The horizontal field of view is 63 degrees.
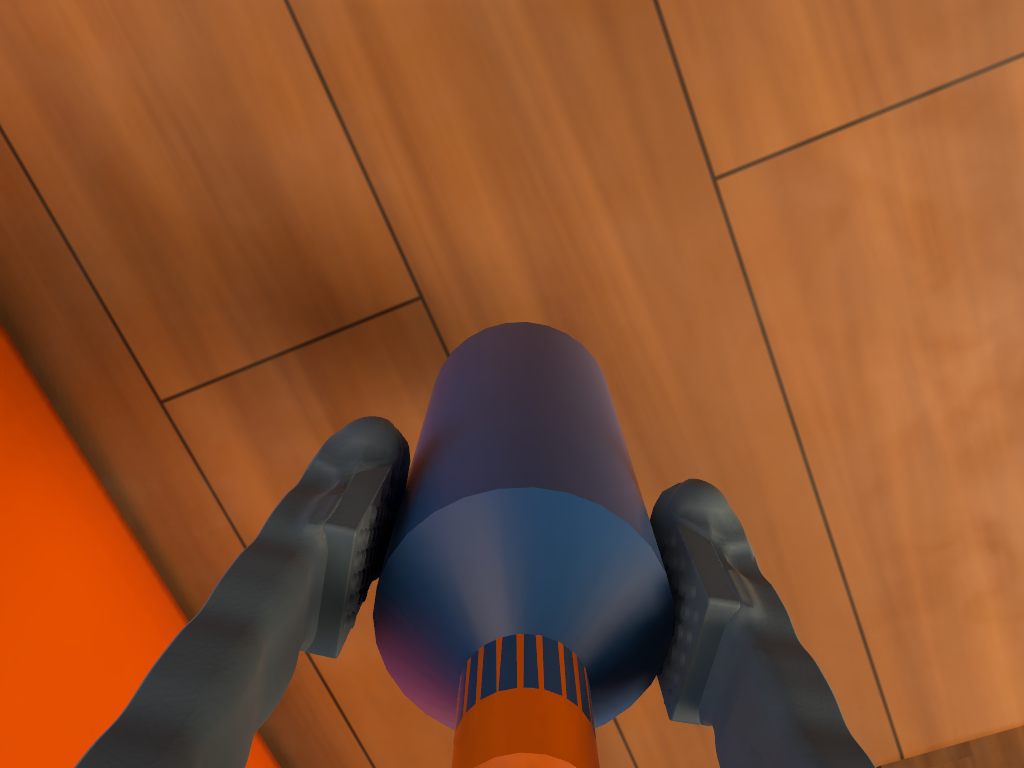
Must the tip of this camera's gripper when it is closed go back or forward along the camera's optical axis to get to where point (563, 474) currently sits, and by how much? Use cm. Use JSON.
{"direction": "back", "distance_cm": 3.1}

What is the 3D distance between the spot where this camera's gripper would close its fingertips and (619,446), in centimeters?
2.6

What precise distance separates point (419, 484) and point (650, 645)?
0.165 feet

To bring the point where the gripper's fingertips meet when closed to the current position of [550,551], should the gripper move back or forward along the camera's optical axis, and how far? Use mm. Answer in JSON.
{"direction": "back", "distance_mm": 42}

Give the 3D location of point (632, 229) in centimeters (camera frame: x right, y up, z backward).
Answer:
(3.8, 4.9, -26.7)

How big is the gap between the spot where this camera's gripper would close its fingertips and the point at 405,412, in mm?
124

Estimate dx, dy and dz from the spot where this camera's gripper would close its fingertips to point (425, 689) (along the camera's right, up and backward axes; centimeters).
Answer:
(-1.7, -2.2, 3.5)

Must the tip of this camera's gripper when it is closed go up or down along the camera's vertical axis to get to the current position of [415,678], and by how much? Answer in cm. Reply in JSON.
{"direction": "down", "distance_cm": 2.0}

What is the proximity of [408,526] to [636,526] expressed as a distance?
0.039m

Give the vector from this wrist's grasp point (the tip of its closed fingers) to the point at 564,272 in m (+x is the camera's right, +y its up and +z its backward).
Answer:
(0.015, 0.065, -0.098)

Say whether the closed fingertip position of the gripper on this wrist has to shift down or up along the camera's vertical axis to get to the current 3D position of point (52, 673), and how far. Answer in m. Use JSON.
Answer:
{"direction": "down", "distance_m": 0.055}

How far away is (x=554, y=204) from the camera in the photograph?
0.265m

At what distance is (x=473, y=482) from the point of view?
5.59 inches

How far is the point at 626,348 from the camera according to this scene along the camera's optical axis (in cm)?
28.1

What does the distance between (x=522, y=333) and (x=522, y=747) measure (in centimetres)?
13.4

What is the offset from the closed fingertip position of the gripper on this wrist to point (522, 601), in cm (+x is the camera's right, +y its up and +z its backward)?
(-0.1, -0.4, 4.6)

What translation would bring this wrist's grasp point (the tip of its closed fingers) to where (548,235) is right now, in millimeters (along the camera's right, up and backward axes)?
(9, 76, -94)

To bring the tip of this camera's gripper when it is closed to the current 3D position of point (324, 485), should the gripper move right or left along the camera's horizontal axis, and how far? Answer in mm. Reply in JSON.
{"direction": "left", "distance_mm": 36}

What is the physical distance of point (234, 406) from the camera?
0.958 ft

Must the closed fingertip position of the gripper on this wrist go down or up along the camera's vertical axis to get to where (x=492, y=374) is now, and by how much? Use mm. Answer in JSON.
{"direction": "up", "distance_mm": 31}
